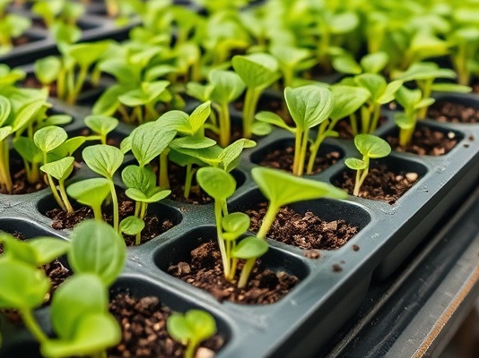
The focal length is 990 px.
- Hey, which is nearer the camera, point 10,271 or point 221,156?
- Point 10,271
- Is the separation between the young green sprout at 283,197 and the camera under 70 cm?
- Yes
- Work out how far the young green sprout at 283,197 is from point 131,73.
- 18.3 cm
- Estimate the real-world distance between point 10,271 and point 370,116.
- 28.4 cm
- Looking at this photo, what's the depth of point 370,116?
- 56.5 cm
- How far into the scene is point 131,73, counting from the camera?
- 55.7 cm
